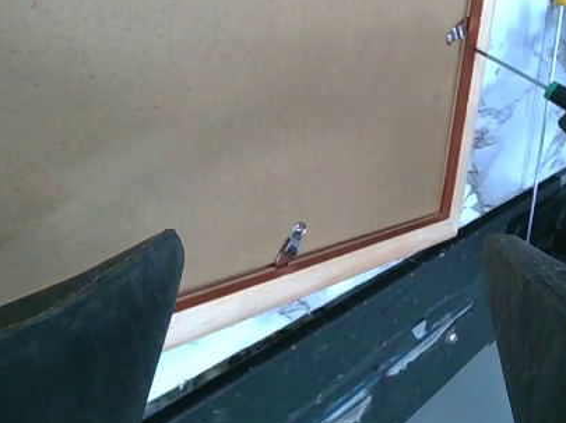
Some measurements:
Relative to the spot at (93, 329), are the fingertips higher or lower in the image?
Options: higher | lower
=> higher
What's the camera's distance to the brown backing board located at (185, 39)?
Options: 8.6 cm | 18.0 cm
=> 18.0 cm
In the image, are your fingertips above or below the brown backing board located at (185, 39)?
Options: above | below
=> below
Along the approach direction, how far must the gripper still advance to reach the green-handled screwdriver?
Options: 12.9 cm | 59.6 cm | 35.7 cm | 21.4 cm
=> 12.9 cm
